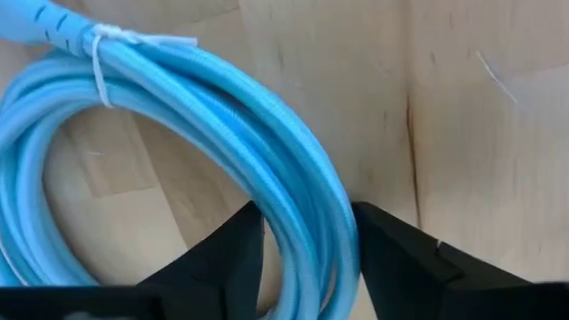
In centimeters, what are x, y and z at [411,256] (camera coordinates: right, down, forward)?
(2.8, 2.1, 7.2)

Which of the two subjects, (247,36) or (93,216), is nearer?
(247,36)

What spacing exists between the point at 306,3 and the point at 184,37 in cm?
3.4

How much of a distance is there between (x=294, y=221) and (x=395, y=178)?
0.109ft

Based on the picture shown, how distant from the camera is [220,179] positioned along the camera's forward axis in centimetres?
10.4

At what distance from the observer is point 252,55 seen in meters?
0.090

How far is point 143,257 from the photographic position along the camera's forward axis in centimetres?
11.9

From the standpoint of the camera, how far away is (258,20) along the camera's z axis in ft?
0.284

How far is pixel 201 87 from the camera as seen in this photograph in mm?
85

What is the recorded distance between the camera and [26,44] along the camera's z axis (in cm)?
9.4

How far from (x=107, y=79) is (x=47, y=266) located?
2.80 inches

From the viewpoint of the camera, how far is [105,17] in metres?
0.089

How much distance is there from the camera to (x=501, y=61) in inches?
3.25

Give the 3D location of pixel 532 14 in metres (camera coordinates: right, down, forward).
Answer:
(0.059, -0.034, 0.078)

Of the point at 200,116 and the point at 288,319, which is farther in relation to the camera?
the point at 288,319

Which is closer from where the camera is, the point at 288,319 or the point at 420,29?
the point at 420,29

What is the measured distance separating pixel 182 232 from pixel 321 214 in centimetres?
5.0

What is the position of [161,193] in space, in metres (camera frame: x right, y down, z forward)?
(-0.040, 0.011, 0.108)

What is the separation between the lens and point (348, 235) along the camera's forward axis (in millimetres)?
91
